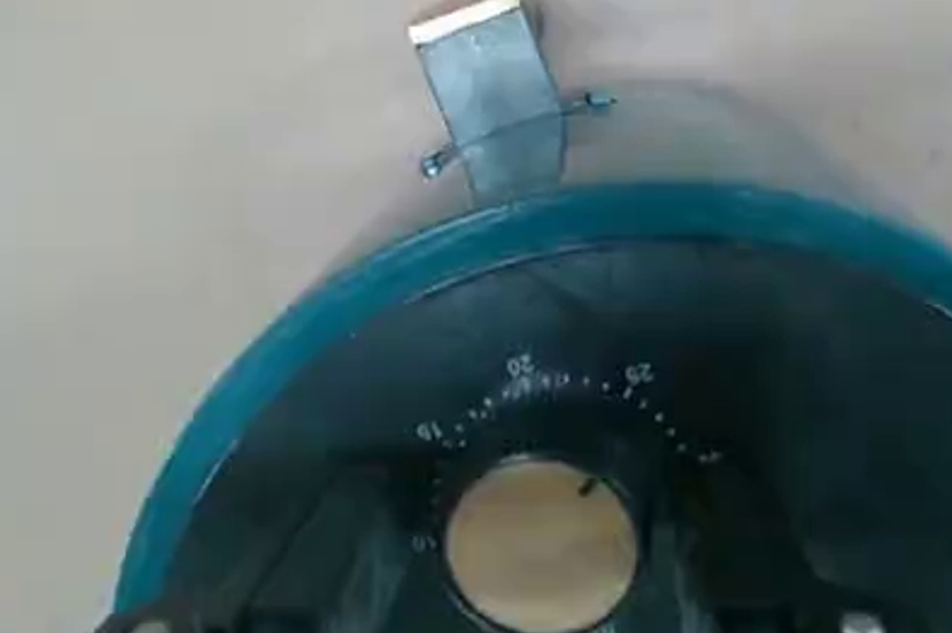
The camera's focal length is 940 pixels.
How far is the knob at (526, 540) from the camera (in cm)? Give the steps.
True size ≈ 3.0 cm
Endpoints: (456, 505), (626, 590)
Size in the image = √((626 − 456)² + (590 − 505)²) = 190 px
Distance from the camera = focal length × true size ÷ size in the image = 940 × 3.0 ÷ 190 = 14.8 cm
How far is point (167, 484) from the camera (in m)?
0.169
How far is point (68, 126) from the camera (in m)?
0.421
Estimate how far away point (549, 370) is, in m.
0.162
